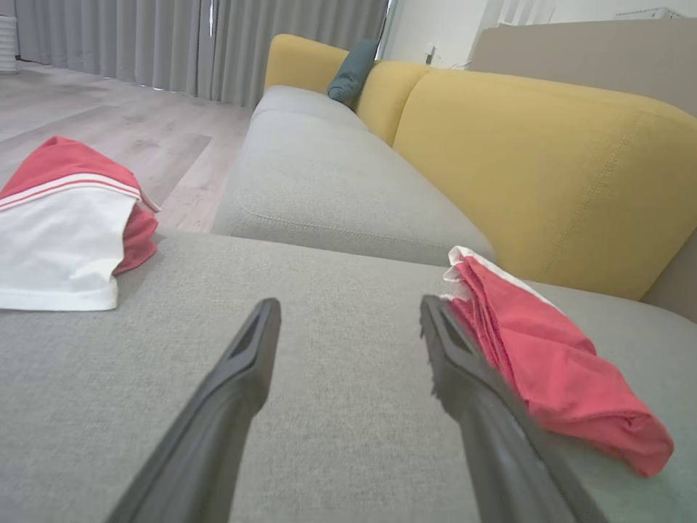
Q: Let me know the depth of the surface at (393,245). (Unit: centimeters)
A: 64.9
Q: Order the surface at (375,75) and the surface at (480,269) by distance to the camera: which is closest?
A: surface at (480,269)
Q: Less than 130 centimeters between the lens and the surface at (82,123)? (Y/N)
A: N
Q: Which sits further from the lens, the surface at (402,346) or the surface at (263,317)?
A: surface at (402,346)
